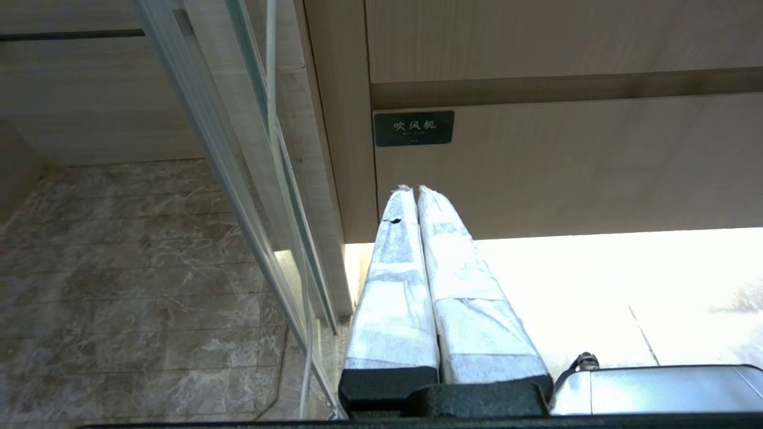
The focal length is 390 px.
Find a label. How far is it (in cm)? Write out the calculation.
Pixel: (413, 127)
Edges: (374, 130), (453, 127)
Size in pixels = √((453 − 374)² + (130 − 127)²) = 79 px
Actual size ≈ 10.1 cm
Distance = focal length × actual size ÷ size in pixels = 390 × 10.1 ÷ 79 = 49.9 cm
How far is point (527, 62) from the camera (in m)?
0.431
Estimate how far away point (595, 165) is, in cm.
55.3
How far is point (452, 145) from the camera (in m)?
0.515
